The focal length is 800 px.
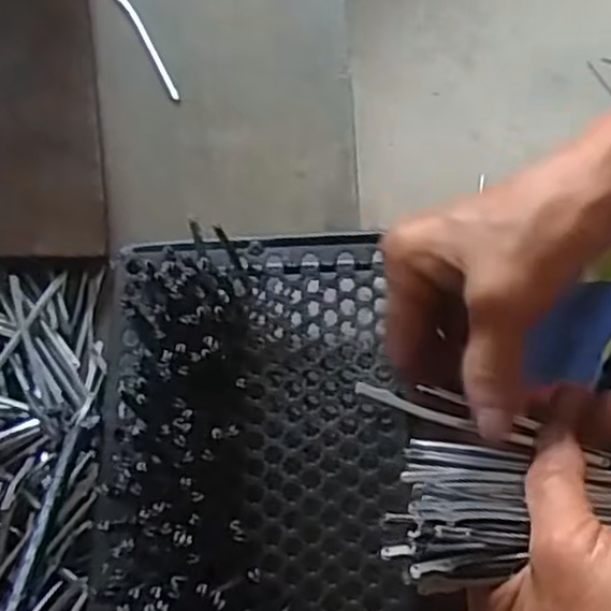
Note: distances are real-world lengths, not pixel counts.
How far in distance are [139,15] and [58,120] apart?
0.101 m

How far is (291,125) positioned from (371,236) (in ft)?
0.499

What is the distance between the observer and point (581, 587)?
265 mm

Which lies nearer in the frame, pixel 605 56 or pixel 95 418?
pixel 95 418

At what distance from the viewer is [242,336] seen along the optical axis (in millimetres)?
390

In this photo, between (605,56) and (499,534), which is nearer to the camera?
(499,534)

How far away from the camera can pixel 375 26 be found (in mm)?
1131

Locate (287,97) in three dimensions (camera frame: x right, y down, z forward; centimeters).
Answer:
(-1.2, -13.8, 52.7)

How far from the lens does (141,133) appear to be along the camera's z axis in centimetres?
52.5

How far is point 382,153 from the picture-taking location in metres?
1.067

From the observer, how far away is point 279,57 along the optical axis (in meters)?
0.538

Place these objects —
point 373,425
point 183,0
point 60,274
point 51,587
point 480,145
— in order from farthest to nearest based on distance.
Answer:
point 480,145, point 183,0, point 60,274, point 51,587, point 373,425

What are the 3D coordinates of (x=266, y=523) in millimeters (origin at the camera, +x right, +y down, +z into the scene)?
(-17, 99, 365)

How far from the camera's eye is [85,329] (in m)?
0.488

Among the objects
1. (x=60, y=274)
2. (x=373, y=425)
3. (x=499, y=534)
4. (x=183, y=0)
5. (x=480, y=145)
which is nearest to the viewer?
(x=499, y=534)

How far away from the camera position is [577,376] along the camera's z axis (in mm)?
428

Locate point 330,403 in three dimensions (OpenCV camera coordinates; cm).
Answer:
(1.2, 4.6, 37.8)

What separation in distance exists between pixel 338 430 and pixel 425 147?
0.771 metres

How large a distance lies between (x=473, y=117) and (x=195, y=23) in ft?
2.063

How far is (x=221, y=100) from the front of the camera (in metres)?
0.530

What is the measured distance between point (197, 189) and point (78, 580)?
243mm

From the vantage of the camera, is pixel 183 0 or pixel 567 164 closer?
pixel 567 164

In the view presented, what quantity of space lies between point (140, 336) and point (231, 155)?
0.172m
